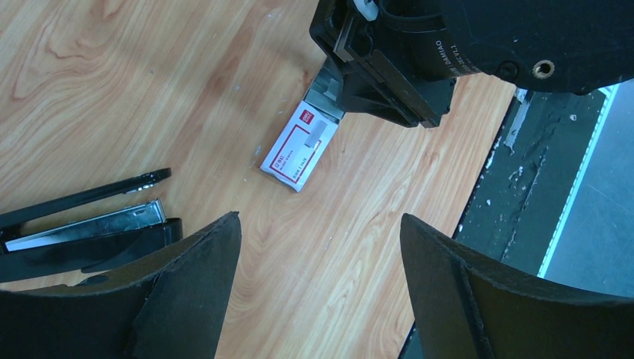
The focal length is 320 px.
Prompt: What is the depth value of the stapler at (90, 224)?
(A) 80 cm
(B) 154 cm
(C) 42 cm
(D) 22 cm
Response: D

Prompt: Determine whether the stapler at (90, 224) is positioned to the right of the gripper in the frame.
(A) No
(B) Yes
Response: A

